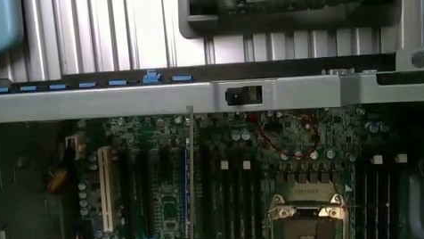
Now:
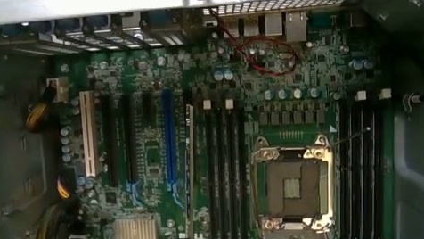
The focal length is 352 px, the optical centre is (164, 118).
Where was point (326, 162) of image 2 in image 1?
[341, 221]
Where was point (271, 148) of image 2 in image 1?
[287, 206]
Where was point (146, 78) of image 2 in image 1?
[163, 135]
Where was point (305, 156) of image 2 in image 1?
[320, 214]
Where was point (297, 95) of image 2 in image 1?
[314, 156]
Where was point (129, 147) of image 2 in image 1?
[146, 201]
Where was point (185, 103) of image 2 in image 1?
[202, 160]
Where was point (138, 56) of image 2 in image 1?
hidden
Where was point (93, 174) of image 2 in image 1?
[110, 229]
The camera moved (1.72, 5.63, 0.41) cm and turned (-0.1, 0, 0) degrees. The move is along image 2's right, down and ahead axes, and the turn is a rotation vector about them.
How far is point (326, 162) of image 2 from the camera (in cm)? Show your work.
Same point in image 1: (341, 221)
Lens distortion: small
With the camera's turn undone = (341, 221) rotated by (0.1, 0, 0) degrees = (341, 220)
Disparity in y = 220 - 162 = 58 px
Pixels from centre = 220 - 118 = 102 px
Depth = (focal length * move down - pixels from centre * move ahead) / disparity = (352 * 5.63 - 102 * 0.41) / 58 = (1981.76 - 41.82) / 58 = 1939.94 / 58 = 33.4 cm
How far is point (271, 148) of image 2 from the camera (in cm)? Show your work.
Same point in image 1: (287, 206)
Lens distortion: small
With the camera's turn undone = (287, 206) rotated by (0.1, 0, 0) degrees = (287, 205)
Disparity in y = 205 - 148 = 57 px
Pixels from centre = 205 - 118 = 87 px
Depth = (focal length * move down - pixels from centre * move ahead) / disparity = (352 * 5.63 - 87 * 0.41) / 57 = (1981.76 - 35.67) / 57 = 1946.09 / 57 = 34.1 cm
